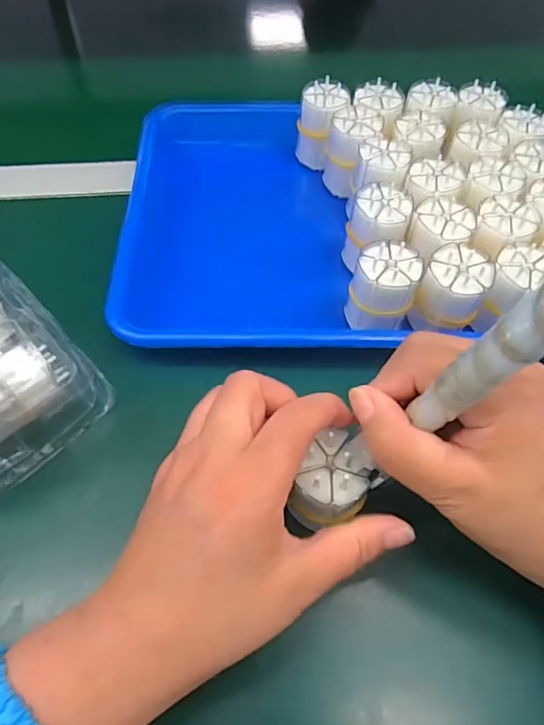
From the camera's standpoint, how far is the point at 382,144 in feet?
1.197

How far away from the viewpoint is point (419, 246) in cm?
31.6

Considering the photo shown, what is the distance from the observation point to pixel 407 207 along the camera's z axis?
0.332 metres

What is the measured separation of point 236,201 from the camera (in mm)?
429

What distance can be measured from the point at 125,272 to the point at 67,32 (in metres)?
1.168

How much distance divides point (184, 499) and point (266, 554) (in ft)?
0.130

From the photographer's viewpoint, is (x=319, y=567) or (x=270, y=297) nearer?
(x=319, y=567)

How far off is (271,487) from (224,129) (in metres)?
0.371

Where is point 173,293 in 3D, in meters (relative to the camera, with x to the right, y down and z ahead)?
(-0.067, -0.048, 0.351)

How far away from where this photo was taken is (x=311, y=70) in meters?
1.552

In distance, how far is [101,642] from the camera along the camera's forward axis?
0.648 ft

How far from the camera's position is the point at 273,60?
1544mm

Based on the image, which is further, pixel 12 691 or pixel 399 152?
pixel 399 152

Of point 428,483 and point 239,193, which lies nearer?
point 428,483

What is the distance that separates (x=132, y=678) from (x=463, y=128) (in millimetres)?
396

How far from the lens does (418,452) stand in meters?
0.205

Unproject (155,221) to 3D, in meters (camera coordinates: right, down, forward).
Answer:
(-0.088, -0.106, 0.384)

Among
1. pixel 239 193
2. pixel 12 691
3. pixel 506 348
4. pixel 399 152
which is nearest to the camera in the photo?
pixel 506 348

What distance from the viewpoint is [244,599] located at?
198 millimetres

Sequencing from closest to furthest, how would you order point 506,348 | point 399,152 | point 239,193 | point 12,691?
point 506,348, point 12,691, point 399,152, point 239,193

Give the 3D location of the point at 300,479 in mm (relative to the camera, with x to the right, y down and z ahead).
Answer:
(13, 55, 242)

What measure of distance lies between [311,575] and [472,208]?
0.829ft

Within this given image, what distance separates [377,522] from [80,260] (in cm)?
33.5
